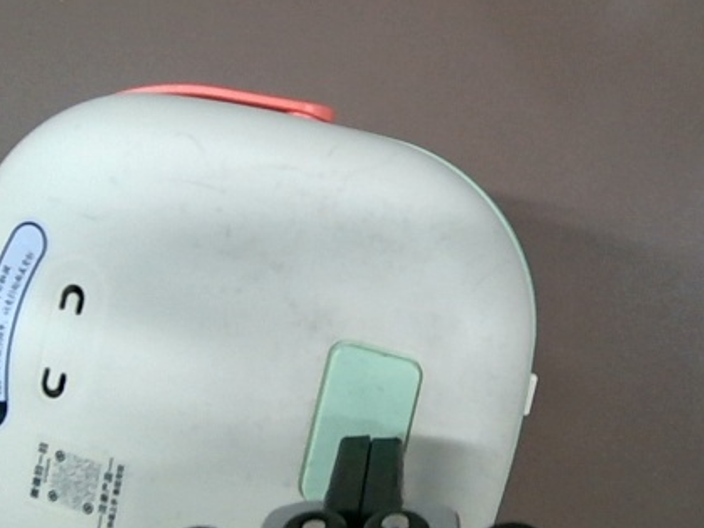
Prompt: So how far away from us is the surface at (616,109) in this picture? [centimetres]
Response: 32.4 cm

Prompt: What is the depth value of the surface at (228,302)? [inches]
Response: 7.3 in

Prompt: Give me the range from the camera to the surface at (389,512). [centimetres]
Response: 11.7 cm

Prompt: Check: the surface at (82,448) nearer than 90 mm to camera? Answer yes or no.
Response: no

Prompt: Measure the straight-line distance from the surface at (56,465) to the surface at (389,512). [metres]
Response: 0.126 m

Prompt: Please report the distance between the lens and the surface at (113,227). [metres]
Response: 0.197 m

